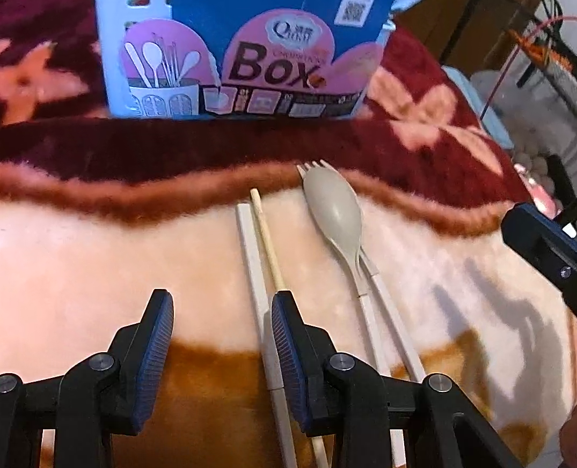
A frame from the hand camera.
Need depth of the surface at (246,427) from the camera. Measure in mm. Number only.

120

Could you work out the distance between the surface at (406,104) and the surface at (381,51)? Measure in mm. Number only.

131

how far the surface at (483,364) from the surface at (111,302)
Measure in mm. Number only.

209

